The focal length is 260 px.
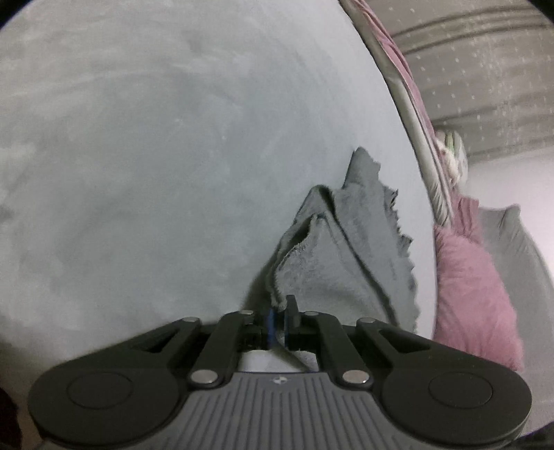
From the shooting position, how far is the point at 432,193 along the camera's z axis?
98.8 cm

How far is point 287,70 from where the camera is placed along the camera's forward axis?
0.770ft

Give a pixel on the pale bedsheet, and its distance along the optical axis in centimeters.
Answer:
(172, 156), 12.6 centimeters

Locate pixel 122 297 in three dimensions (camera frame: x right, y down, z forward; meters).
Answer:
(-0.069, 0.026, 0.098)

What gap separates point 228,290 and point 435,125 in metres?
2.58

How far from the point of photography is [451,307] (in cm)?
68.6

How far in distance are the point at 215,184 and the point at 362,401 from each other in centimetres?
13.3

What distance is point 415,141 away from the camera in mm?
892

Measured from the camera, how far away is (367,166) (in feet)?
1.02

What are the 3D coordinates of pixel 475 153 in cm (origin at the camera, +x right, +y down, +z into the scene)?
(194.3, -85.7, 191.7)

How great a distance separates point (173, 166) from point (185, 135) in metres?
0.02

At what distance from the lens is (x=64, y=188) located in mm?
80

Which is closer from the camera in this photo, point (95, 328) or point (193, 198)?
point (95, 328)

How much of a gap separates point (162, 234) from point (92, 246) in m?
0.04

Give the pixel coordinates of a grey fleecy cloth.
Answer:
[349,256]

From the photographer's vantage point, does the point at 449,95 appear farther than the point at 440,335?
Yes

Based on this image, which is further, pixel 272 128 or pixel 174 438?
pixel 272 128

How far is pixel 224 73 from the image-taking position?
0.16m

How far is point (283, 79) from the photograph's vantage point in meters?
0.23
